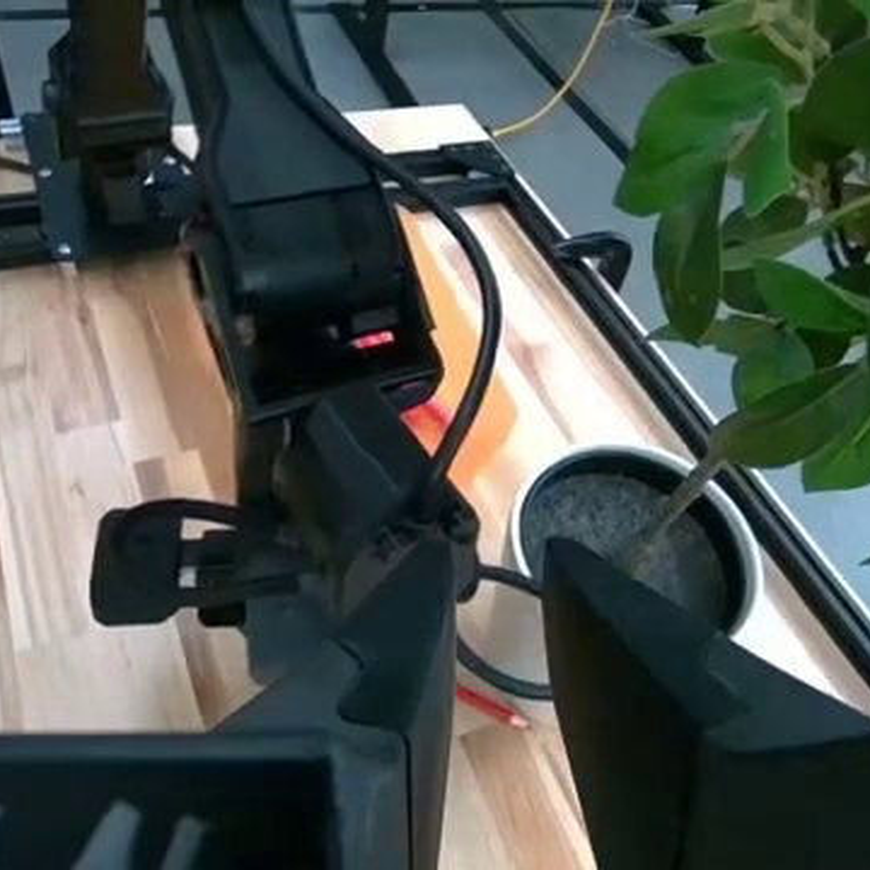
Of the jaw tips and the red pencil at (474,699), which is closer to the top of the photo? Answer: The jaw tips
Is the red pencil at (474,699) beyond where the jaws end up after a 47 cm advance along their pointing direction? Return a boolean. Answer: False
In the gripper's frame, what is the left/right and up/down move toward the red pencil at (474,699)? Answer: 1.4 cm right, then 26.5 cm down
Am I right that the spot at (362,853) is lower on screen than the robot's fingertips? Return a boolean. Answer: True
